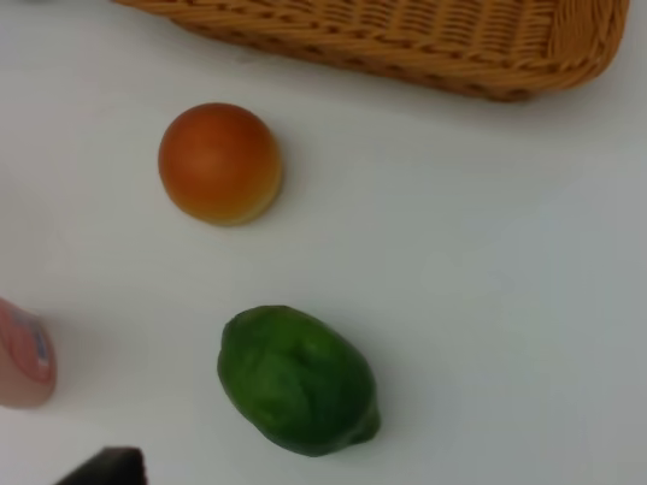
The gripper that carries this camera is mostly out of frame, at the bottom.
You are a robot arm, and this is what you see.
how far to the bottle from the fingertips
11.9 inches
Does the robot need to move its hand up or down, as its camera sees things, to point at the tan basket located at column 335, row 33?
Up
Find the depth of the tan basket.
14.9 inches
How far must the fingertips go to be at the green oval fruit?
8.1 inches
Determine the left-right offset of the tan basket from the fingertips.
1.1 inches to the left
